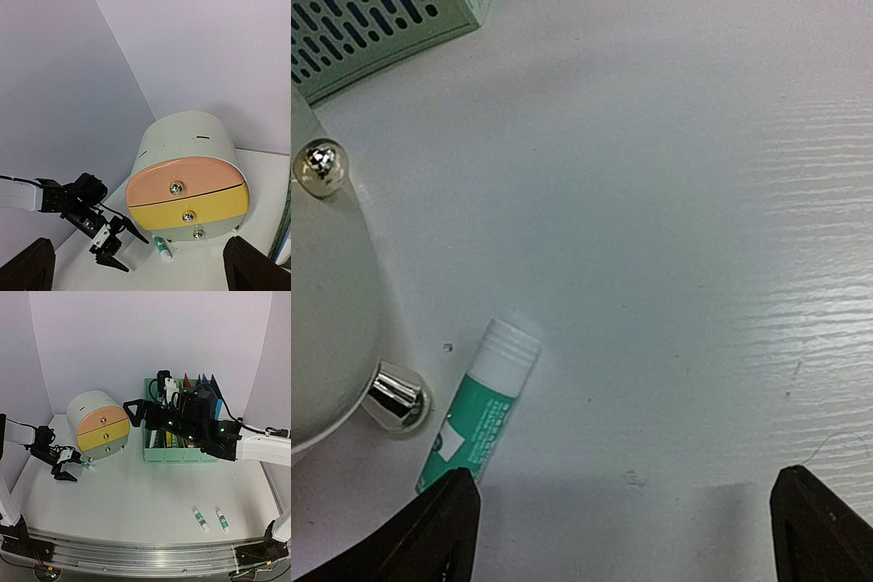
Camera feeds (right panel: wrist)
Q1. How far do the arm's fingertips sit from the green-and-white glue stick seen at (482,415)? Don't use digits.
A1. Fifty-seven millimetres.

